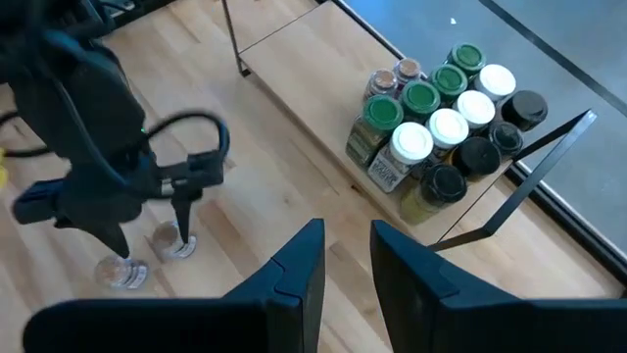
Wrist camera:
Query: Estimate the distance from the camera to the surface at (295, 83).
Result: Approximately 47.9 cm
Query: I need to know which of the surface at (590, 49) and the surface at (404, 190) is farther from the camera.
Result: The surface at (590, 49)
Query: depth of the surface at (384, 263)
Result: Approximately 8.7 cm
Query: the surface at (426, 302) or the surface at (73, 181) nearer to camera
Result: The surface at (426, 302)
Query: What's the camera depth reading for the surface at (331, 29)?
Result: Approximately 51.6 cm
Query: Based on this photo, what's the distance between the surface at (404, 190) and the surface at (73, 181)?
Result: Approximately 34.8 cm
